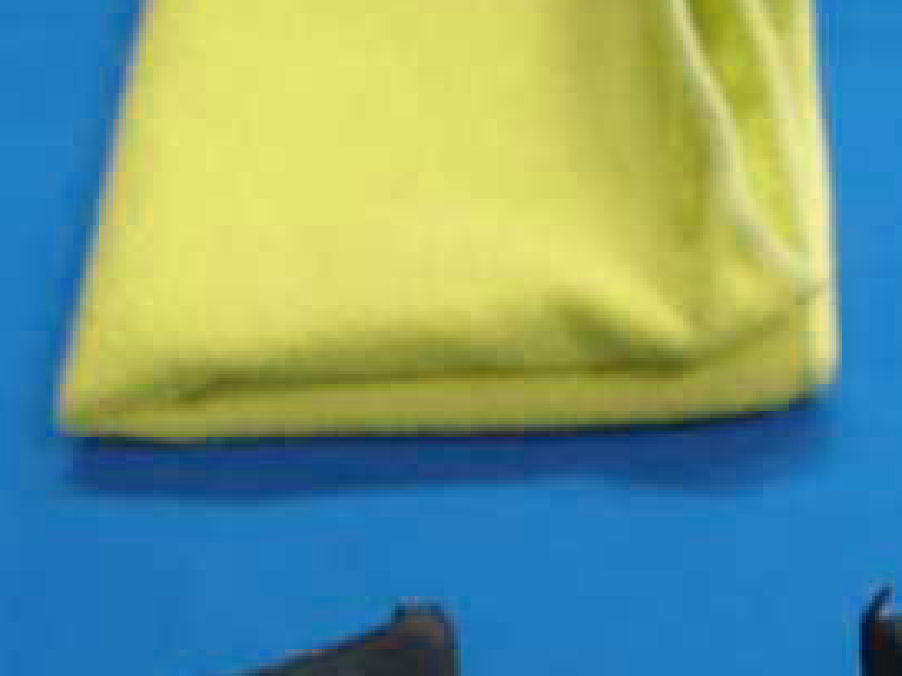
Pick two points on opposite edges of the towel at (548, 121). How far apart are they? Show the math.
Real size ≈ 13.8 cm
Opposite edges: (113, 145), (821, 106)
Size in pixels = √((821 − 113)² + (145 − 106)²) = 709 px
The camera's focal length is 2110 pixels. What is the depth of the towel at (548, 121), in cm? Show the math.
Distance = focal length × real size / size in pixels = 2110 × 13.8 / 709 = 41.1 cm
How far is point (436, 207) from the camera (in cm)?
39.3
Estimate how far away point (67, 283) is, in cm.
41.9
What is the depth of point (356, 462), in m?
0.39
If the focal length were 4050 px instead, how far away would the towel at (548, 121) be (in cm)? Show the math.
Distance = focal length × real size / size in pixels = 4050 × 13.8 / 709 = 78.8 cm
